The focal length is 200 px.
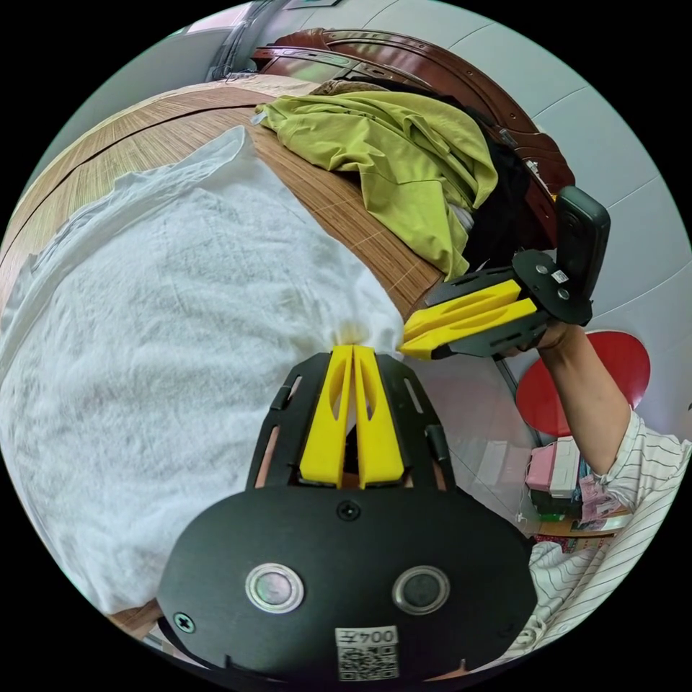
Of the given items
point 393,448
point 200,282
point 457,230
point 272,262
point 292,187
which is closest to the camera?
point 393,448

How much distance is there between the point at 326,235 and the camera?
222mm

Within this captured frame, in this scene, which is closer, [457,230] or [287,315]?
[287,315]

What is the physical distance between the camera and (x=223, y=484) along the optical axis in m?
0.117

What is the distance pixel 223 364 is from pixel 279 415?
0.100 meters

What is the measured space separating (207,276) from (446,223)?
38.9 cm

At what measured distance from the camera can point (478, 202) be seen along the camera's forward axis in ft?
1.291

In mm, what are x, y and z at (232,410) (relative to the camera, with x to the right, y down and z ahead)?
(-91, 46, 141)

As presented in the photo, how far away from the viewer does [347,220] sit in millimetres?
292

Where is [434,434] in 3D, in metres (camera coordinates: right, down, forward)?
(0.034, 0.032, 0.072)

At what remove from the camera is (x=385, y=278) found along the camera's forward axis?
0.931 feet

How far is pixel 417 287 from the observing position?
307mm

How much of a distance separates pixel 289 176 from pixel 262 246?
228 mm

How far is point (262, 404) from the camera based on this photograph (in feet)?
0.499

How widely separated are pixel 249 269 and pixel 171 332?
93 mm

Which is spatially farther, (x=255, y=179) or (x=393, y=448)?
(x=255, y=179)

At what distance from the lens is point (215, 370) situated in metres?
0.142

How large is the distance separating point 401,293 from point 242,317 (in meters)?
0.220

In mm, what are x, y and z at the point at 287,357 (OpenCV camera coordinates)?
(-51, 5, 168)

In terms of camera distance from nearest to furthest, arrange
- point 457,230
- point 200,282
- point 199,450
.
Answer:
point 199,450
point 200,282
point 457,230

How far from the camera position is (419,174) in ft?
1.080

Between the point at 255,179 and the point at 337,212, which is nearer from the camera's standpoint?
the point at 255,179

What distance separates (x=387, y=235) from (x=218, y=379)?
337 mm
